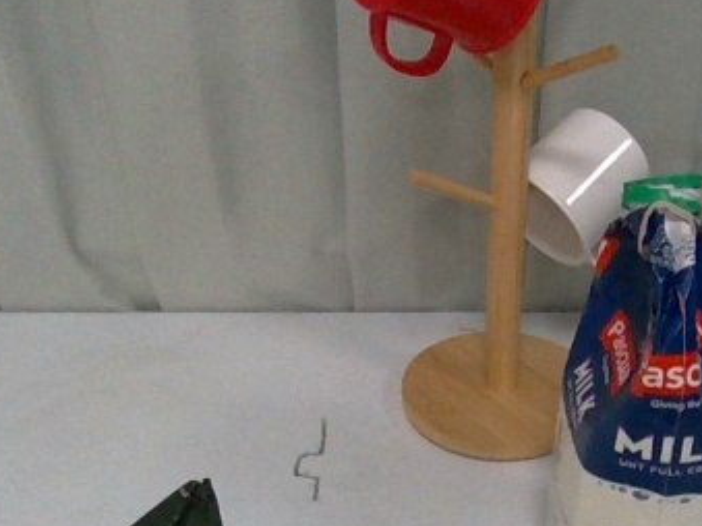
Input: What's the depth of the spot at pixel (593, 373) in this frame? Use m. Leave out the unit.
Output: 0.325
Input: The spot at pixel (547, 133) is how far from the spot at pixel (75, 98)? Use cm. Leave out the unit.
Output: 29.3
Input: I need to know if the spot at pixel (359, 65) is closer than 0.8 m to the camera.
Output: Yes
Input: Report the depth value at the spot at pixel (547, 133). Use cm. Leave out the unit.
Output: 48.6
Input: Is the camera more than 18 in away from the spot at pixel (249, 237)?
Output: Yes
